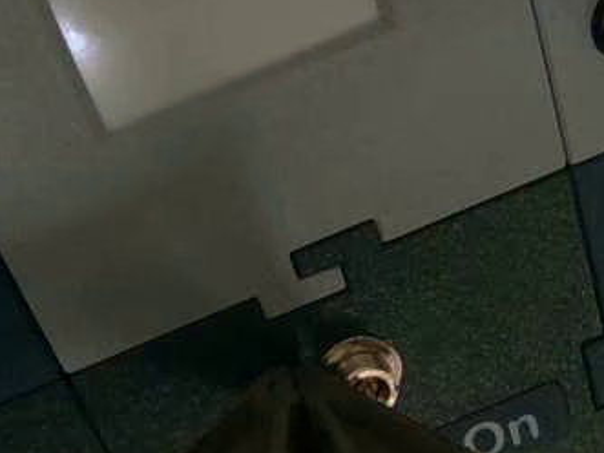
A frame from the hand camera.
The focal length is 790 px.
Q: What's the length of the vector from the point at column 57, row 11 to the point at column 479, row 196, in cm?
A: 7.9cm.
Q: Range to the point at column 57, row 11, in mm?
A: 120mm.
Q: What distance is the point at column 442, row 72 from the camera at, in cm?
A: 13.7cm.
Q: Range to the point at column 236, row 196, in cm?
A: 13.5cm.
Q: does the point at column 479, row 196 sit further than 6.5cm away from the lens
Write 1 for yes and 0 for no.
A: 1
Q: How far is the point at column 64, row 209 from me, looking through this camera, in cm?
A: 12.9cm.
